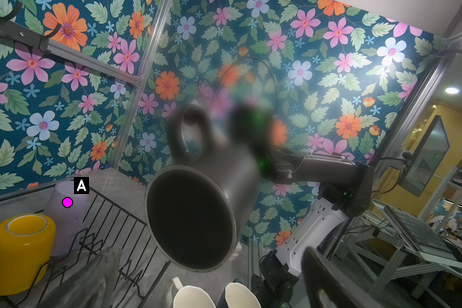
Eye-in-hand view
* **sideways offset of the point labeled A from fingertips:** left by 28.8 centimeters
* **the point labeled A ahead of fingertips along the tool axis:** 23.8 centimeters
